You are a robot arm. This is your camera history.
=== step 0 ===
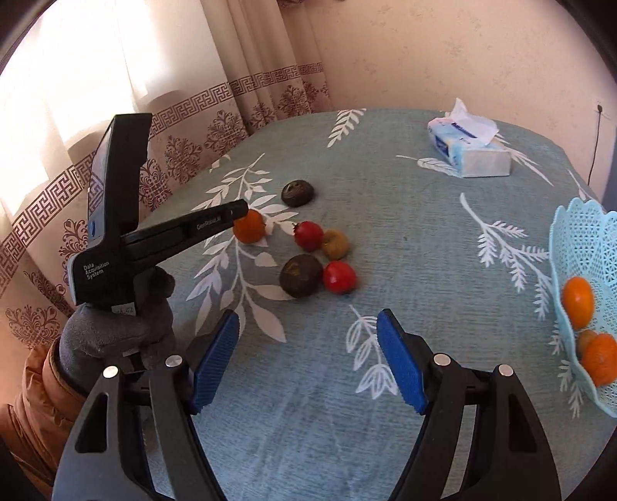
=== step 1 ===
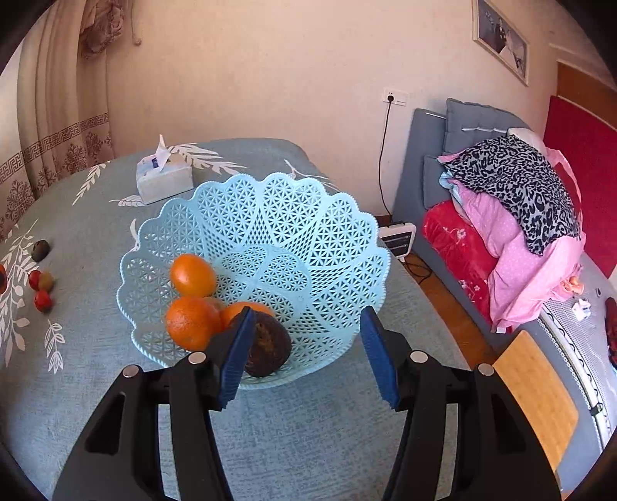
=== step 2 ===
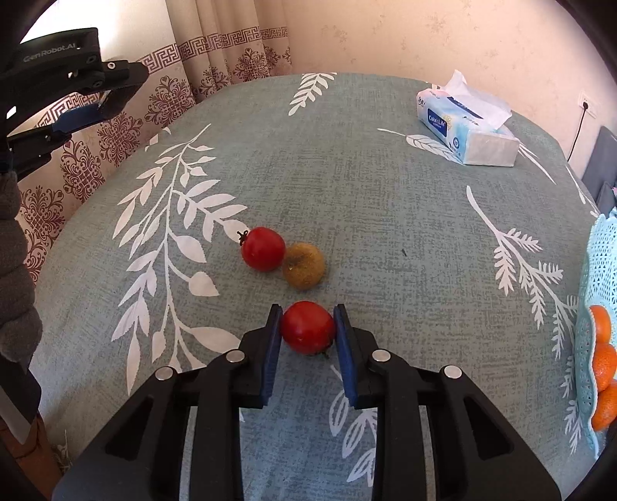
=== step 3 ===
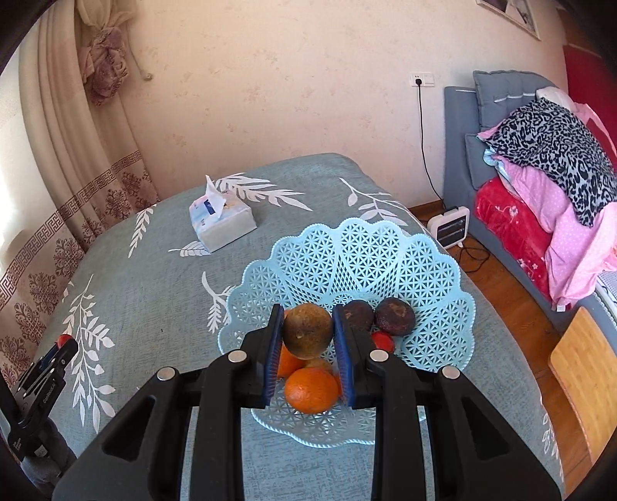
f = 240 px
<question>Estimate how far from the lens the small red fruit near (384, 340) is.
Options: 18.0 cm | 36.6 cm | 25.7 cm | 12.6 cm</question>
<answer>18.0 cm</answer>
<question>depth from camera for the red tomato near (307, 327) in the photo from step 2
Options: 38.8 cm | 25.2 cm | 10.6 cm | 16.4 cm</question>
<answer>10.6 cm</answer>
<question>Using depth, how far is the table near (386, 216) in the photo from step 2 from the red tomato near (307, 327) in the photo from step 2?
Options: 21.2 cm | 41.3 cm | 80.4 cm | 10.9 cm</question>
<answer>10.9 cm</answer>
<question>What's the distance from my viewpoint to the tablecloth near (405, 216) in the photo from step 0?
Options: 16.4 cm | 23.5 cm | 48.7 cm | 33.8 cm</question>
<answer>23.5 cm</answer>
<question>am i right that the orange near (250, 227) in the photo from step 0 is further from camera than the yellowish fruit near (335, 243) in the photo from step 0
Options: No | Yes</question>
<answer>Yes</answer>
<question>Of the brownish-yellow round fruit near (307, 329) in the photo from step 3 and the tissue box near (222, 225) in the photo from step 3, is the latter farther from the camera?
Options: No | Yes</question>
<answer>Yes</answer>
